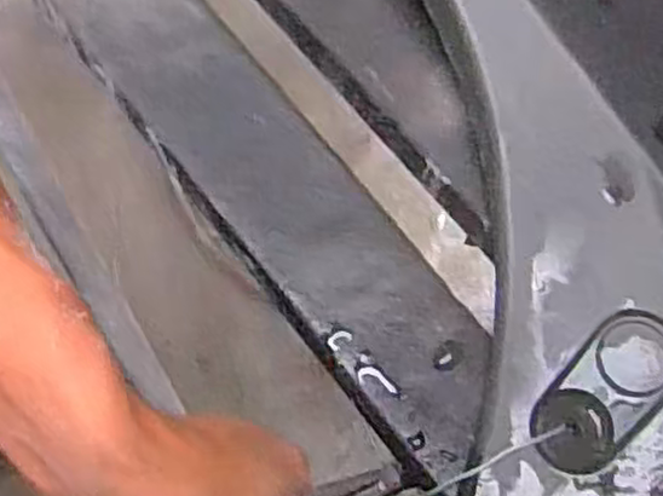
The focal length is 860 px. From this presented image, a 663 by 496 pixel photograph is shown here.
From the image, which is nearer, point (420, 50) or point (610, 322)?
point (610, 322)

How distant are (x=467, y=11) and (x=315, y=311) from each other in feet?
0.397

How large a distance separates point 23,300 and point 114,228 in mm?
1039

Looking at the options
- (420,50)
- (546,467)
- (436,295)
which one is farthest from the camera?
(420,50)

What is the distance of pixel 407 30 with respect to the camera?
343 millimetres

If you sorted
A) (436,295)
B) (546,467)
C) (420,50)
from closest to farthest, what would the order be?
1. (546,467)
2. (436,295)
3. (420,50)

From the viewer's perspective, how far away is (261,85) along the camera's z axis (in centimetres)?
33.8

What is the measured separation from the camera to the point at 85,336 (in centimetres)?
28.6

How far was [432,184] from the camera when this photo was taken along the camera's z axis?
337 mm

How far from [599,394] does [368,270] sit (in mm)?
90

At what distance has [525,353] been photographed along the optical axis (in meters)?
0.293

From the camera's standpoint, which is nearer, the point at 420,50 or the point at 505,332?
the point at 505,332

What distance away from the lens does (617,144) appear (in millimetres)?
306

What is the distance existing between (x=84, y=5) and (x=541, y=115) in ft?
0.609

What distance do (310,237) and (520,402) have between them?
3.71 inches

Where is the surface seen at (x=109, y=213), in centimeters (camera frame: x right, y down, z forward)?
(-33.5, -5.2, 130.0)

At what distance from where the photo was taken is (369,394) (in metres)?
0.298

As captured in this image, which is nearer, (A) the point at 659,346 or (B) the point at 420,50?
(A) the point at 659,346

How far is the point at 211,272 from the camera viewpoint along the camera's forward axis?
123.8 centimetres

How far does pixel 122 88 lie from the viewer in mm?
340

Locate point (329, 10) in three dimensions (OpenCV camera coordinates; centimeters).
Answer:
(-0.1, -9.5, 35.1)

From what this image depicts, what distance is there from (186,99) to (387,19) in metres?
0.085

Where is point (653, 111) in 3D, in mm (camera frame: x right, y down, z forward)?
(109, -46, 297)
